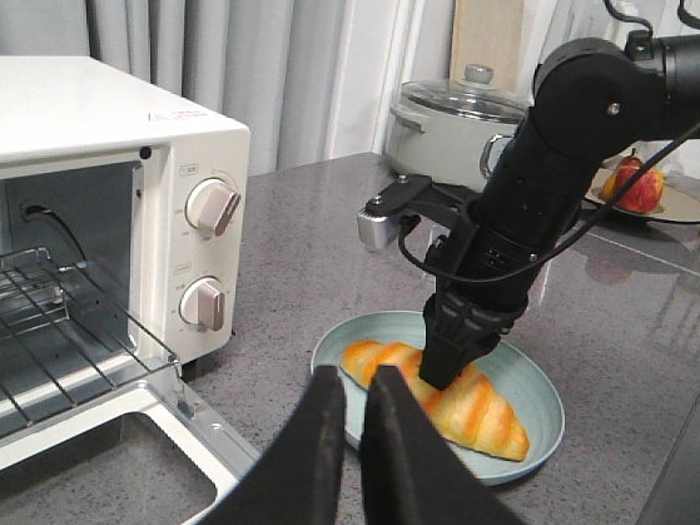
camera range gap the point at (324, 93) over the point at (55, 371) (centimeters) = 56.3
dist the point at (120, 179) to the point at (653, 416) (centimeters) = 47.1
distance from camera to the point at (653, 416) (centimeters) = 54.0
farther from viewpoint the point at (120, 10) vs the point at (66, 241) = point at (120, 10)
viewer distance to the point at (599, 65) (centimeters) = 31.2
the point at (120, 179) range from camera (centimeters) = 40.0
